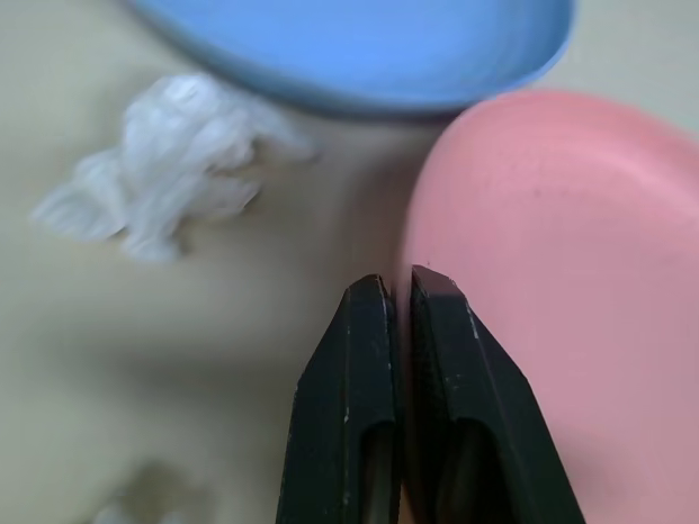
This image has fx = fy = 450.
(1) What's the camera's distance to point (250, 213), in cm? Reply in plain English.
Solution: Point (250, 213) is at a depth of 12.7cm.
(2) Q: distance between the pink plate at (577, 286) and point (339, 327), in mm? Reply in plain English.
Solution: A string stretched from the pink plate at (577, 286) to point (339, 327) would measure 101mm.
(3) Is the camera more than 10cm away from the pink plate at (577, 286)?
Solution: yep
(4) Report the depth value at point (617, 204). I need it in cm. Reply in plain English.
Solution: The depth of point (617, 204) is 16.3cm.
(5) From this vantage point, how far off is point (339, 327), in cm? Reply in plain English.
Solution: Measured from the camera, point (339, 327) is 7.2cm away.
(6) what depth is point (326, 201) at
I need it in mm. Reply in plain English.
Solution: Point (326, 201) sits 136mm from the camera.
